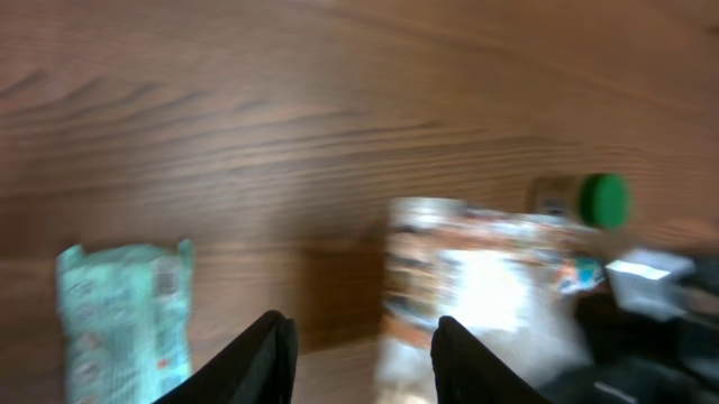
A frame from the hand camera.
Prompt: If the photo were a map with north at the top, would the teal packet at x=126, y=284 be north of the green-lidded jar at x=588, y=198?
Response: no

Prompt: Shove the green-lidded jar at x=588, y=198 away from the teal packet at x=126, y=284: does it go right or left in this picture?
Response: right

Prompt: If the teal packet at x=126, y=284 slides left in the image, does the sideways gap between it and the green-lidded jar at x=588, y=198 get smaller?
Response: no

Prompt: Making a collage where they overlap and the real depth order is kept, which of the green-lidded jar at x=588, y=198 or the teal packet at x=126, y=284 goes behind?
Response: the green-lidded jar

